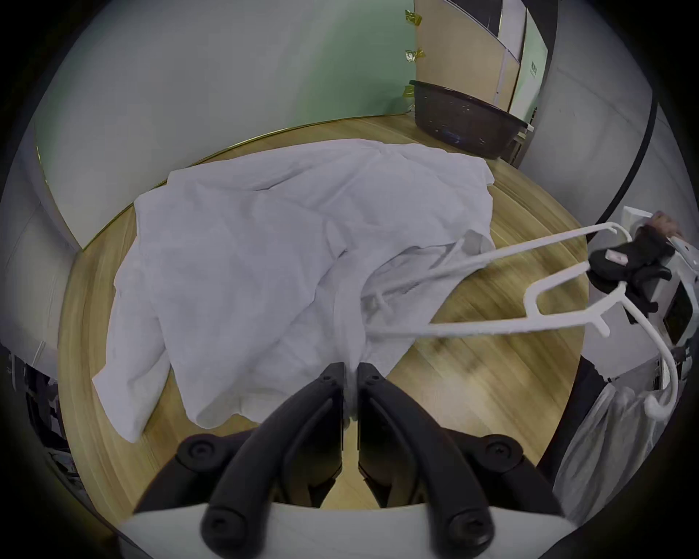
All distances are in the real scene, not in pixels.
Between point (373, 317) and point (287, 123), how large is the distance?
21.06 inches

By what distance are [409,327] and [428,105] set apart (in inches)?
22.51

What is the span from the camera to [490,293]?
0.604 feet

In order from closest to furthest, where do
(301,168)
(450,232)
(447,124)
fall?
(450,232) < (301,168) < (447,124)

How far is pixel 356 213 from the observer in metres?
0.224

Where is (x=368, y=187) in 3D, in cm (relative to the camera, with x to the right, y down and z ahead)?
(2.4, -11.8, 24.7)

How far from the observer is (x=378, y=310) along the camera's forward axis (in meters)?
0.159

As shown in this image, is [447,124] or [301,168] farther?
[447,124]

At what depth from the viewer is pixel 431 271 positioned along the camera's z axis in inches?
7.11

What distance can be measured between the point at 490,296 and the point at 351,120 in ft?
1.987

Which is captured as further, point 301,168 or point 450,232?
point 301,168

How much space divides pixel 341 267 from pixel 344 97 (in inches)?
23.08

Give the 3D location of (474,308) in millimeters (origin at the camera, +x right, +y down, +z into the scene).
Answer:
(120, 27, 175)

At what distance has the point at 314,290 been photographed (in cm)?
16.2

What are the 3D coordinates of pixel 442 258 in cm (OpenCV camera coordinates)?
(9.3, -2.2, 19.5)

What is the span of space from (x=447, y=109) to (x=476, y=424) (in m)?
0.598

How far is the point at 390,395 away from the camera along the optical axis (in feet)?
0.249

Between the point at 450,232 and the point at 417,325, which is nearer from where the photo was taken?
the point at 417,325

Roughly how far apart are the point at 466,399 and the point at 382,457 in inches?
4.24

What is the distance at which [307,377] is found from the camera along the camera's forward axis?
12.7cm

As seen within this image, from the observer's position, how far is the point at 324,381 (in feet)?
0.286

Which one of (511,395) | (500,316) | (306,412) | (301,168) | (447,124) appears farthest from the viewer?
(447,124)

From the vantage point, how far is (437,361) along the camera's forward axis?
148 mm
